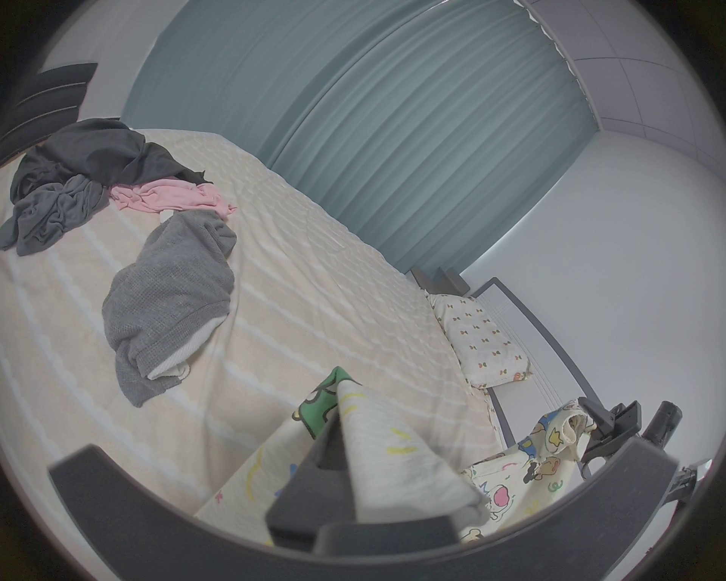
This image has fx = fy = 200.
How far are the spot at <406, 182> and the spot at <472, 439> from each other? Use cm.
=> It comes to 141.6 centimetres.
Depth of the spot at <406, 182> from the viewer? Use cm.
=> That's 122.3 centimetres.
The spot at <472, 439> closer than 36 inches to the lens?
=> yes
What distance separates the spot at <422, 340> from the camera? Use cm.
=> The depth is 72.1 centimetres.
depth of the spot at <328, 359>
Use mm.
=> It's 354 millimetres away.
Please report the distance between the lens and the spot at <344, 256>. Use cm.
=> The spot at <344, 256> sits about 76.7 centimetres away.
